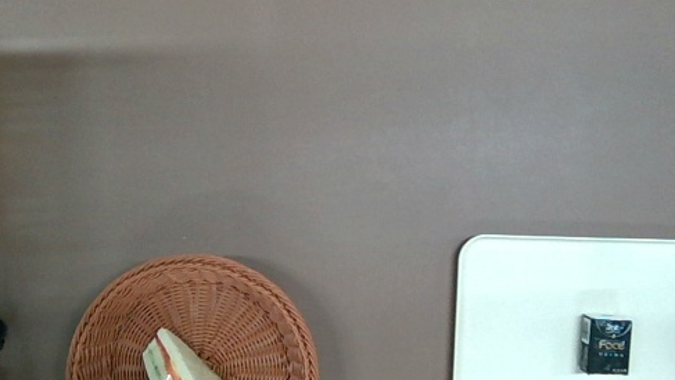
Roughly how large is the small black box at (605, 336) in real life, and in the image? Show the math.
Actual span ≈ 7.4 cm
Edges: (605, 315), (605, 373)
Apparent span = 373 - 315 = 58 px
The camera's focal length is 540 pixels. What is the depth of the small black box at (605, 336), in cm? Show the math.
Depth = focal length × actual span / apparent span = 540 × 7.4 / 58 = 68.9 cm
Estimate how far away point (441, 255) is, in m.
0.685
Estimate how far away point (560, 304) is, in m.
0.692
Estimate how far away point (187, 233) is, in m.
0.671
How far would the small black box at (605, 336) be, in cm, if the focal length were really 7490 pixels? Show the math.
Depth = focal length × actual span / apparent span = 7490 × 7.4 / 58 = 955.6 cm
